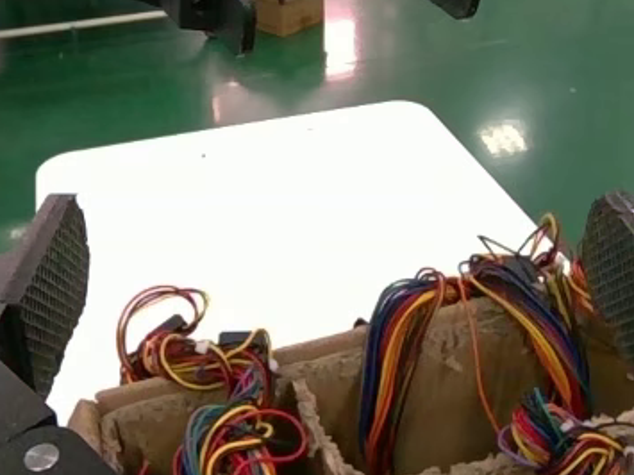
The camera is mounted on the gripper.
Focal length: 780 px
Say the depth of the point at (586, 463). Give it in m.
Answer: approximately 0.353 meters
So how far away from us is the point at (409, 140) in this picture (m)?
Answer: approximately 1.047 meters
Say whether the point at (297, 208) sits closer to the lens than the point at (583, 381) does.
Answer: nope
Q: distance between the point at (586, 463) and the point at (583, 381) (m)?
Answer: approximately 0.079 meters
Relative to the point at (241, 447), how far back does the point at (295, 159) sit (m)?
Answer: approximately 0.683 meters
